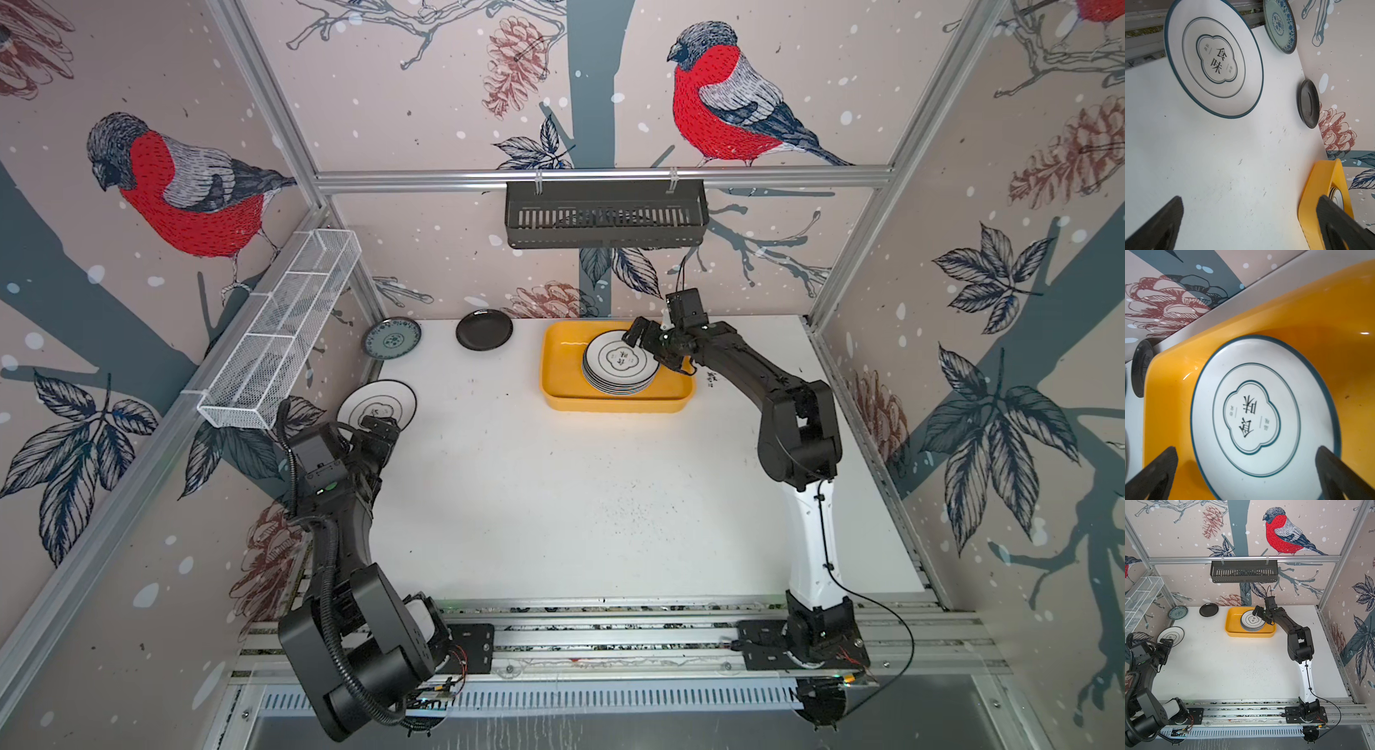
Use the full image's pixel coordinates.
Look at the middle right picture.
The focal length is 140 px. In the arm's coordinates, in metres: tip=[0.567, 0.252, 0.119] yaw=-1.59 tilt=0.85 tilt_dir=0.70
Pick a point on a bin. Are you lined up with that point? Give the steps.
Bin: pixel (1372, 358)
Going straight down, the gripper lands at: (1280, 432)
Gap right in the image ≈ 0.080 m
Gap up in the image ≈ 0.068 m
Image right, in the arm's axes = (cos(yaw), sin(yaw)) = (cos(-1.59), sin(-1.59)) = (-0.019, -1.000)
Image up, in the arm's axes = (-sin(yaw), cos(yaw)) = (1.000, -0.019)
Move = gap right × image right + gap up × image up = 0.080 × (-0.019, -1.000) + 0.068 × (1.000, -0.019) = (0.066, -0.081) m
Goal = tip + move = (0.567, 0.252) + (0.066, -0.081) = (0.633, 0.171) m
Distance to move = √(0.066² + (-0.081)²) = 0.104 m
Lined up (within 0.02 m)? 0.104 ≥ 0.02, so no
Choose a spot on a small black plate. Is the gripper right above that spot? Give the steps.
Small black plate: pixel (1142, 369)
Going straight down, the gripper lands at: (1280, 432)
Gap right in the image ≈ -0.429 m
Gap up in the image ≈ 0.106 m
Image right, in the arm's axes = (cos(yaw), sin(yaw)) = (cos(-1.59), sin(-1.59)) = (-0.019, -1.000)
Image up, in the arm's axes = (-sin(yaw), cos(yaw)) = (1.000, -0.019)
Move = gap right × image right + gap up × image up = -0.429 × (-0.019, -1.000) + 0.106 × (1.000, -0.019) = (0.114, 0.427) m
Goal = tip + move = (0.567, 0.252) + (0.114, 0.427) = (0.681, 0.679) m
Distance to move = √(0.114² + 0.427²) = 0.442 m
Lined up (within 0.02 m)? 0.442 ≥ 0.02, so no
